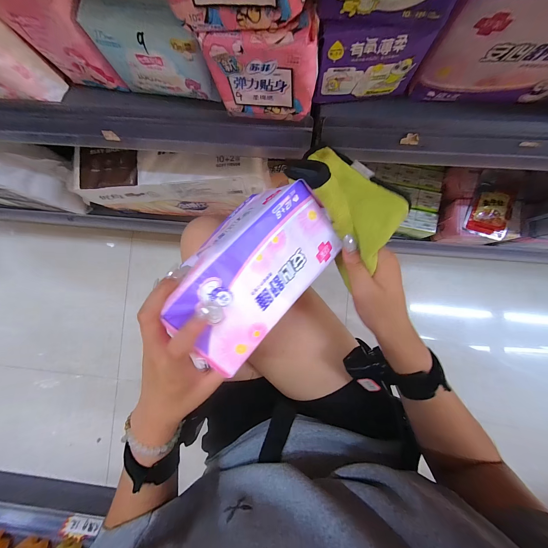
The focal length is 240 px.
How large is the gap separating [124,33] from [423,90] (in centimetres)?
31.3

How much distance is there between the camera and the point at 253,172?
46.2 cm

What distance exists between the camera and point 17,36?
257 mm

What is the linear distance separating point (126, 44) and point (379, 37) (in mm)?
237

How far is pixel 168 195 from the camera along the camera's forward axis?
1.689 feet

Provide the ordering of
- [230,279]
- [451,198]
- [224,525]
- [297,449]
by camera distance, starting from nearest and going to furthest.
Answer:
[230,279]
[224,525]
[297,449]
[451,198]

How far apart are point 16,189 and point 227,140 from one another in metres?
0.498

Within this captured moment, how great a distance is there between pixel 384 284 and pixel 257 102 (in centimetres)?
24.0

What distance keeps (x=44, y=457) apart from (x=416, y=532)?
141.6 cm

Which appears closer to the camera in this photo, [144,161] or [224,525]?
[224,525]

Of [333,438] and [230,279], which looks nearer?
[230,279]

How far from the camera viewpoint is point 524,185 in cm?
55.3

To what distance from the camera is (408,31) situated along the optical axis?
0.680 ft

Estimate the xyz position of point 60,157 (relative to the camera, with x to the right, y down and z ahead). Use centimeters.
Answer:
(-51.2, -28.1, 58.6)

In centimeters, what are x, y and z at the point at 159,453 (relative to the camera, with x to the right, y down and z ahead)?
(-11.4, 17.9, 24.3)

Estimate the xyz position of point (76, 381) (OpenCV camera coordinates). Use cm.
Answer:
(-91.0, 49.6, 112.4)

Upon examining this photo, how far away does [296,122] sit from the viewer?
0.983 ft

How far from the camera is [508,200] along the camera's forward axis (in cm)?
54.5

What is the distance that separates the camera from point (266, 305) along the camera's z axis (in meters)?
0.208

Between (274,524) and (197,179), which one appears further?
(197,179)

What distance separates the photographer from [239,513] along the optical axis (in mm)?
260

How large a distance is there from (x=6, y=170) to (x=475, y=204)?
101.5 cm

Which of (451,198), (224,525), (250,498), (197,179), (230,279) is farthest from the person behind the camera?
(451,198)
